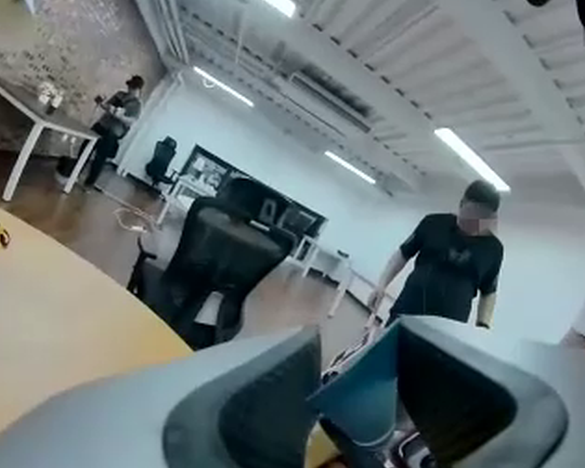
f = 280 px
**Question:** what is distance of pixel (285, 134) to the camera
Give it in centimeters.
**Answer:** 503.2 cm

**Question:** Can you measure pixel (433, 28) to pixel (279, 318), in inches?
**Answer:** 132.0 in

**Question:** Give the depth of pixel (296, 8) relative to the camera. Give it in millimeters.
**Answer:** 1657 mm

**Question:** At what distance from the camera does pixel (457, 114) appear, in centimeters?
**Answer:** 274.6 cm

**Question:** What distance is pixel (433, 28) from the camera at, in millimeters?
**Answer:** 1789 mm

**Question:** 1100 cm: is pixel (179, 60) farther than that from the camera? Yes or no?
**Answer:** no

